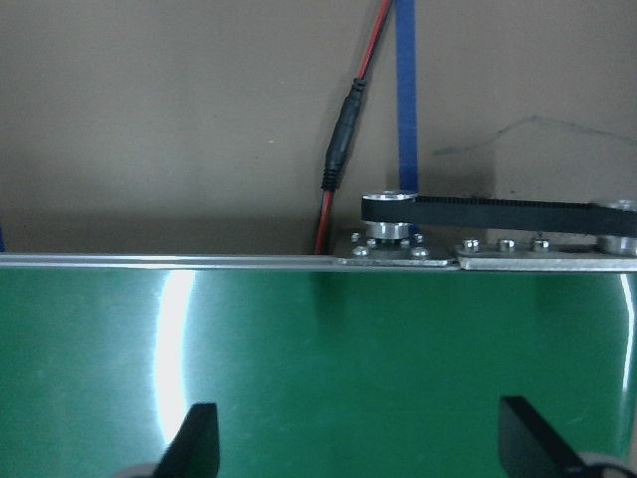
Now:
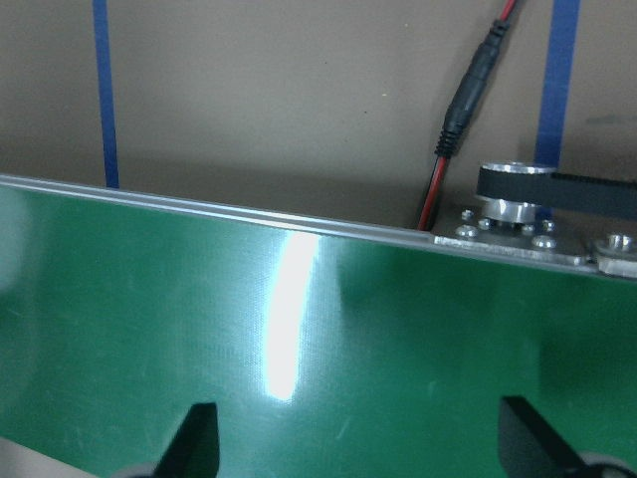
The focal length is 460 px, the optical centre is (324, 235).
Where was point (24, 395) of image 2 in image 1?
out of view
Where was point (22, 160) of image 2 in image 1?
out of view
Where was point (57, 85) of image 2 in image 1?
out of view
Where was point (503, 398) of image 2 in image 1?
on the gripper
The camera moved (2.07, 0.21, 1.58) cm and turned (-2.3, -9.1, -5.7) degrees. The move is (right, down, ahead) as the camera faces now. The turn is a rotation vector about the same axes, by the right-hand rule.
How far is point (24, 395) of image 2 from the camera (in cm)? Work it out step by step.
In image 1: out of view, so can't triangulate
Estimated depth ≈ 25.0 cm
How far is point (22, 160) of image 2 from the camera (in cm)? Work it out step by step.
In image 1: out of view, so can't triangulate
Estimated depth ≈ 31.0 cm
